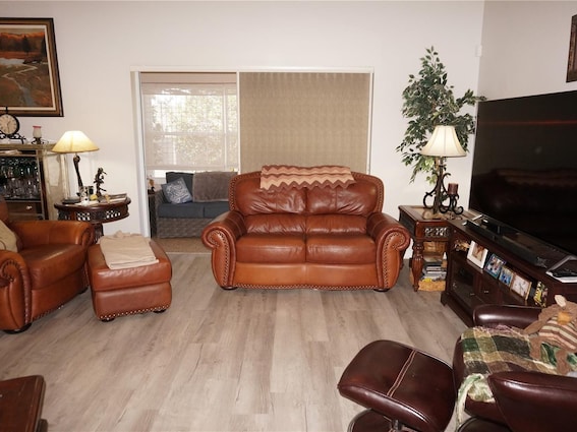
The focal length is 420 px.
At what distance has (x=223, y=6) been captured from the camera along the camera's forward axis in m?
4.46

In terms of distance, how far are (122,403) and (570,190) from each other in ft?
8.71

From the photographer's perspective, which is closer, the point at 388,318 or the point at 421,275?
the point at 388,318

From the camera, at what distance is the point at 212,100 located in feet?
22.1

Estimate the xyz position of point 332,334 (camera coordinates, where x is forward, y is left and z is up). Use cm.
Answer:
(303, -31, -85)

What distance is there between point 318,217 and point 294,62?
1734 mm

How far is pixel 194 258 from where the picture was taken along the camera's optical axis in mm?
4914

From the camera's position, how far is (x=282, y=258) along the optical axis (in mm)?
3697

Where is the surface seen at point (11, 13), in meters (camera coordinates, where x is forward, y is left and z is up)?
(4.60, 2.94, 2.15)

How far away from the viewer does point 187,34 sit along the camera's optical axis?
4.54m

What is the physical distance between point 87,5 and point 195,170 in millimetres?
2867

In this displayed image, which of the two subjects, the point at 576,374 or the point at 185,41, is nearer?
the point at 576,374

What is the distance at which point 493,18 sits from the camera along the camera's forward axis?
13.5 feet

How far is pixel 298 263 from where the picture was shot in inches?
146

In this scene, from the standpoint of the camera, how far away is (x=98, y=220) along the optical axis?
4187mm

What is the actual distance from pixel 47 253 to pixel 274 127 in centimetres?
261

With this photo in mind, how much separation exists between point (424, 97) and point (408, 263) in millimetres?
1770

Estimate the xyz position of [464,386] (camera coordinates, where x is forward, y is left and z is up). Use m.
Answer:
(1.71, -0.72, -0.70)

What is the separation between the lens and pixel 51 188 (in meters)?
4.54

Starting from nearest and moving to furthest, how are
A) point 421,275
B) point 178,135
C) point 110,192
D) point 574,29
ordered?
1. point 574,29
2. point 421,275
3. point 110,192
4. point 178,135

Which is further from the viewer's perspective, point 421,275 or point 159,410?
point 421,275

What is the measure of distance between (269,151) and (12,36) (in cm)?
299

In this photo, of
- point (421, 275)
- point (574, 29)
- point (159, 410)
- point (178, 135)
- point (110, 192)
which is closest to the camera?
point (159, 410)
